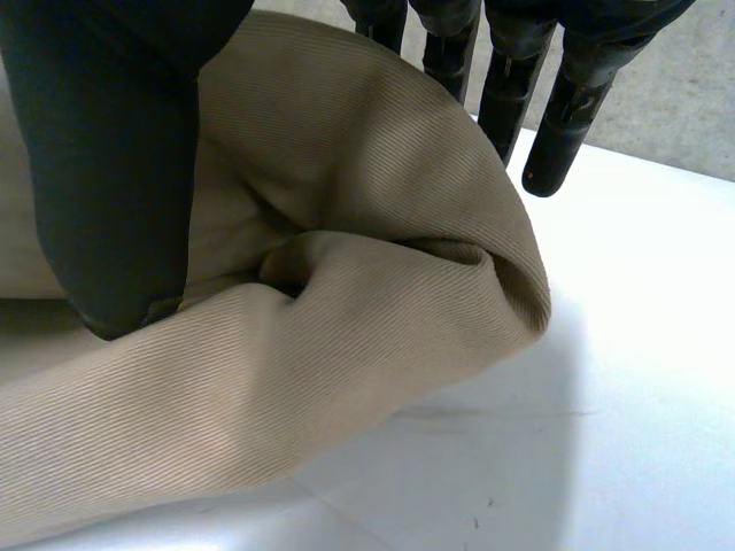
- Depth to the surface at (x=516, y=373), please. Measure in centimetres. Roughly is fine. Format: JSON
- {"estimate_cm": 15}
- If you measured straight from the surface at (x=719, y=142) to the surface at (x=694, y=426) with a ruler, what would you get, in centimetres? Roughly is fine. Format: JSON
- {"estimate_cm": 46}
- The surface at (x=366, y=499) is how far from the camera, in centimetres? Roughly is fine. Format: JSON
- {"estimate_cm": 11}
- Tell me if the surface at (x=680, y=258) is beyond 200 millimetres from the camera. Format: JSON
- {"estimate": true}
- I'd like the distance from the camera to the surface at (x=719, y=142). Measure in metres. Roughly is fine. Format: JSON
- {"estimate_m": 0.47}
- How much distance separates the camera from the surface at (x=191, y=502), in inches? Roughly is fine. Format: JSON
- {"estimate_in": 4}
